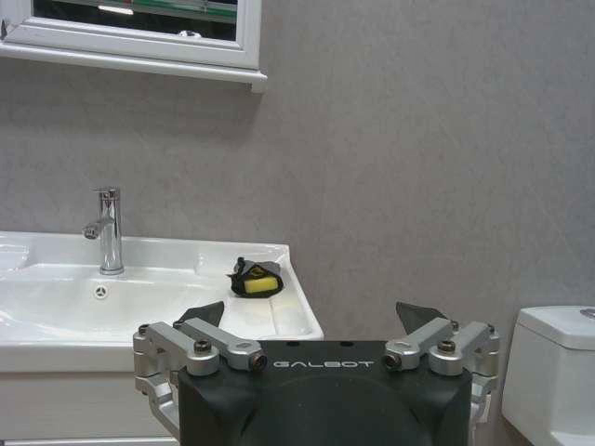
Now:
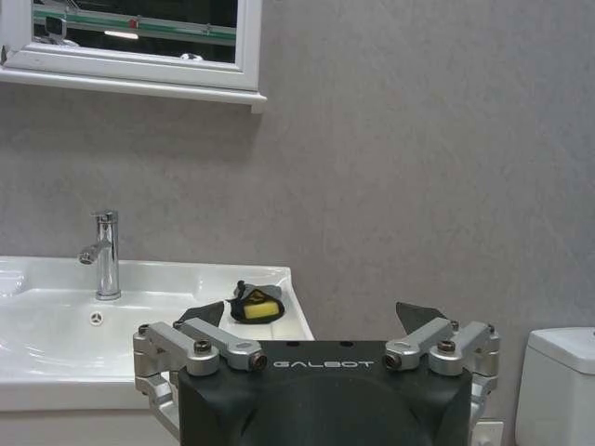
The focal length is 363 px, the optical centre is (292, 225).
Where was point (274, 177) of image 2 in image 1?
[274, 156]
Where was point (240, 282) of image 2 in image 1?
[240, 259]
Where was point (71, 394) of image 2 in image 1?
[82, 357]
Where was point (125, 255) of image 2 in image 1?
[128, 232]
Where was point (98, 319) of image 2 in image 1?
[102, 292]
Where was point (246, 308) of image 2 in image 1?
[246, 282]
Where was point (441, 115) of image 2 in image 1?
[439, 96]
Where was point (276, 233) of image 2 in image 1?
[275, 212]
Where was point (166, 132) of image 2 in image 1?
[167, 110]
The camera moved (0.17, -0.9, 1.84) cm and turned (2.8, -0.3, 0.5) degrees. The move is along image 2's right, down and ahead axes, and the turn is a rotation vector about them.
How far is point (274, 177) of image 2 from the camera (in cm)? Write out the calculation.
In image 1: (274, 156)
Lens distortion: small
Corrected for the turn = (274, 156) rotated by (-2.8, 0.3, -0.5) degrees = (276, 174)
Disparity in y = 174 - 177 = -3 px, too small to triangulate
Depth by eye ~ 85.4 cm
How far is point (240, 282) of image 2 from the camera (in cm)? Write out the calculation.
In image 1: (240, 259)
Lens distortion: small
Corrected for the turn = (240, 259) rotated by (-2.8, 0.3, -0.5) degrees = (242, 277)
Disparity in y = 277 - 282 = -5 px, too small to triangulate
Depth by eye ~ 78.2 cm
